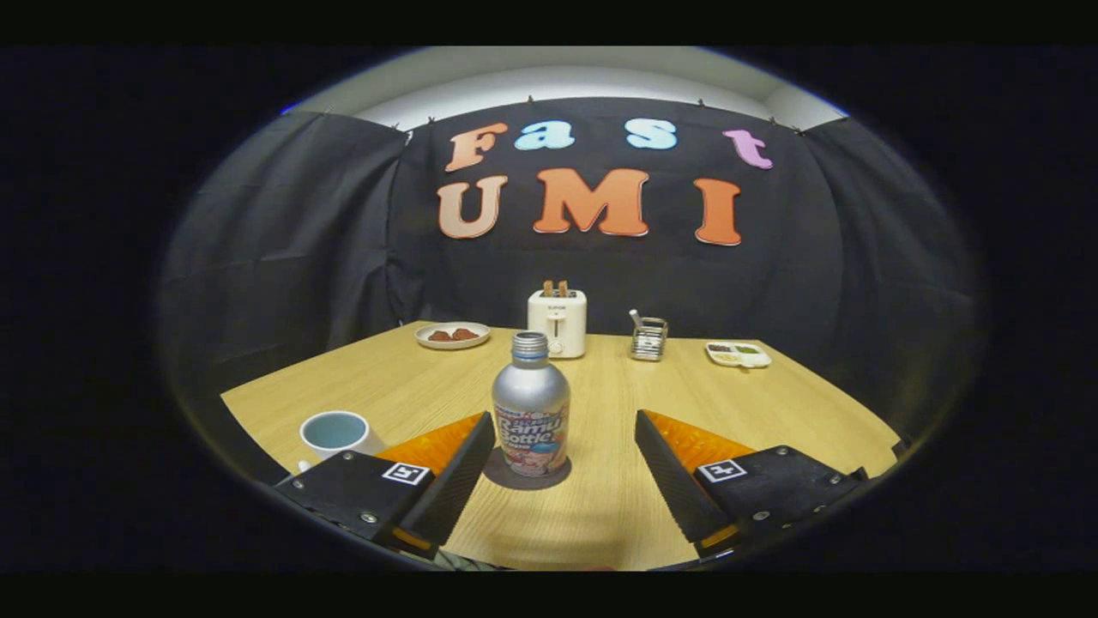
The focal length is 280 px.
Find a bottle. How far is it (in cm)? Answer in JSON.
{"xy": [532, 393], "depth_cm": 20.6}
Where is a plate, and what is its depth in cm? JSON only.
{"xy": [745, 354], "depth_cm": 60.2}
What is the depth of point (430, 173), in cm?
90.5
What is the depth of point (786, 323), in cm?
71.2
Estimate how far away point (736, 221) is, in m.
0.701
